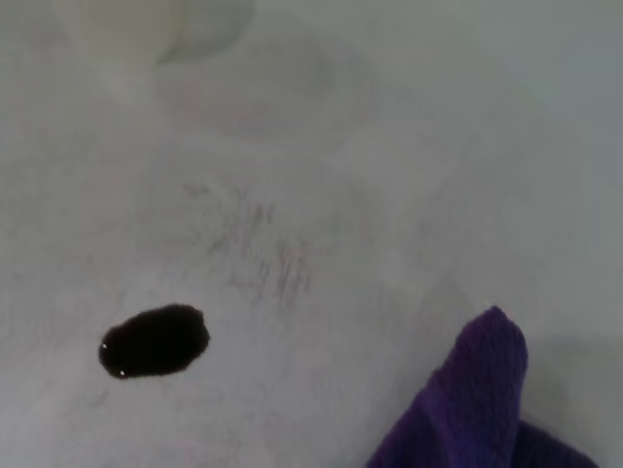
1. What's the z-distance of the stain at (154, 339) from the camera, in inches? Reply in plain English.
I'd say 9.3 inches.
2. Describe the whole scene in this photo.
A pale, smooth surface has a dark, shiny puddle on the left and faint reddish-grey smudges near the middle. A purple cloth pokes in at the lower right. Part of a blurry whitish object is visible at the upper left.
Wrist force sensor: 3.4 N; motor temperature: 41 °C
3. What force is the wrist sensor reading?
3.4 N
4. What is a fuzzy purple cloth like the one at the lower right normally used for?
Wiping and cleaning surfaces
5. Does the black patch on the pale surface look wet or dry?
Wet and glossy
